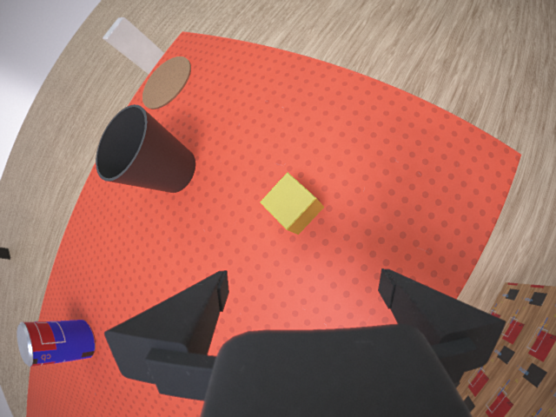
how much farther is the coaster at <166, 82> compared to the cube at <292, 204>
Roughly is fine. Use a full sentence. The distance from the camera to the coaster at <166, 82> minus the distance to the cube at <292, 204> comes out to 0.15 m.
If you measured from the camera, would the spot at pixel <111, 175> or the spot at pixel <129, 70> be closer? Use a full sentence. Of the spot at pixel <129, 70> and the spot at pixel <111, 175>, the one nearer the lens is the spot at pixel <111, 175>.
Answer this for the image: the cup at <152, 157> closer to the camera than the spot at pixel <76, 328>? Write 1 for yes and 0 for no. 1
